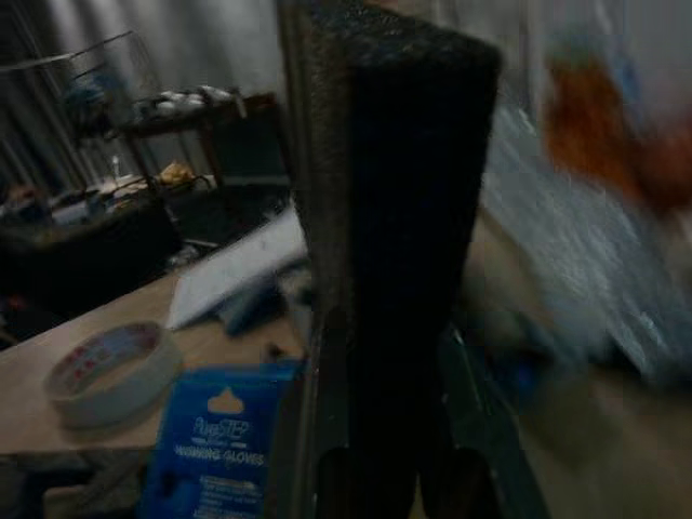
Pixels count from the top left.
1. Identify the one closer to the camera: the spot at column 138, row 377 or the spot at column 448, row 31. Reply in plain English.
Pretty sure it's the spot at column 448, row 31.
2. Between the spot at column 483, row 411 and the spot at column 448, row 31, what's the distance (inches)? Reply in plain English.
approx 2.2 inches
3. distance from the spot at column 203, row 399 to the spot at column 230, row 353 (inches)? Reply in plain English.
Just about 6.3 inches.
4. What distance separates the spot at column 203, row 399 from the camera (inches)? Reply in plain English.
It's roughly 6.2 inches from the lens.
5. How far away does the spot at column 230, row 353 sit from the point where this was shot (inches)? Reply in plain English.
Looks like 12.3 inches.
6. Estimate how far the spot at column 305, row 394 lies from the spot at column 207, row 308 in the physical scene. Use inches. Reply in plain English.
12.4 inches or so.
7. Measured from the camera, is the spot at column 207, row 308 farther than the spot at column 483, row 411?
Yes
